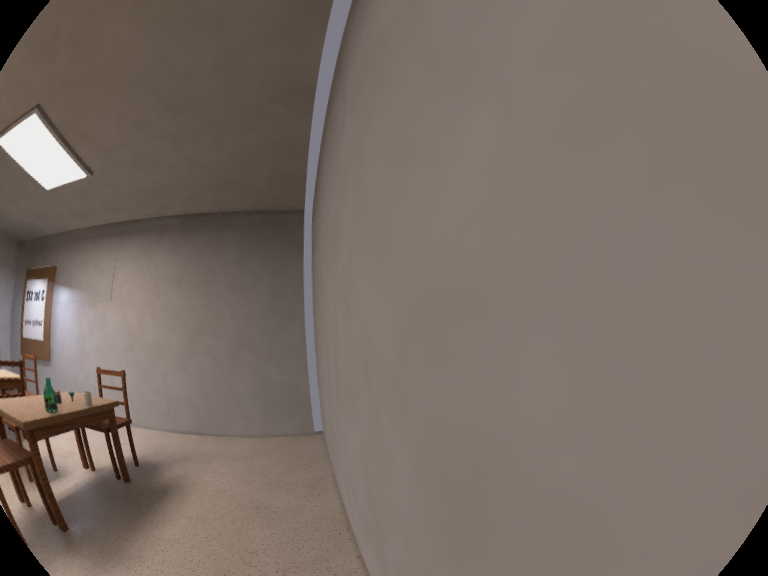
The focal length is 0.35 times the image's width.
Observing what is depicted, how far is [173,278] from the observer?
292.0 cm

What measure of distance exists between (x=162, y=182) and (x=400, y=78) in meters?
3.530

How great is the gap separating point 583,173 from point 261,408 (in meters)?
3.694

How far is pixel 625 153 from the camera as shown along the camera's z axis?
0.252 feet

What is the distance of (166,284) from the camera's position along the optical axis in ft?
9.409

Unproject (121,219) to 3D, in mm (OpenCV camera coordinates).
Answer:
(-4232, -1104, 2680)

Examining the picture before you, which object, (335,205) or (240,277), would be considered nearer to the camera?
(335,205)

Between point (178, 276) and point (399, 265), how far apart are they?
388.6cm

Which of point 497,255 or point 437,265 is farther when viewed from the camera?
point 437,265

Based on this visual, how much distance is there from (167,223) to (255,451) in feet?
11.270

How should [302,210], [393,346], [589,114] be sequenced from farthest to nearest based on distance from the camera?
[302,210] → [393,346] → [589,114]

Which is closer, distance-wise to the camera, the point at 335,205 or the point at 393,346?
the point at 393,346

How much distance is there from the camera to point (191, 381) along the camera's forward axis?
2729mm

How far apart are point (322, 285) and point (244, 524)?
178.0 cm

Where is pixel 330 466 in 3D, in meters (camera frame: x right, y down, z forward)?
(-0.518, 1.729, 2.137)

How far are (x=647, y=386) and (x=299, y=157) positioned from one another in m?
3.046

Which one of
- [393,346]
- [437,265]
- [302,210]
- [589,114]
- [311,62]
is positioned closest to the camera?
[589,114]

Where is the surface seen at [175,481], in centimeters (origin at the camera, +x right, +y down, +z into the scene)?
(-180.6, 167.6, 134.6)

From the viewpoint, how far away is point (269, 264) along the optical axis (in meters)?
3.396

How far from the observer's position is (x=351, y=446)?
0.868 m

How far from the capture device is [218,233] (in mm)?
3250

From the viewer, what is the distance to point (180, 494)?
1188 mm

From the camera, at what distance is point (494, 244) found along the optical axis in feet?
0.600
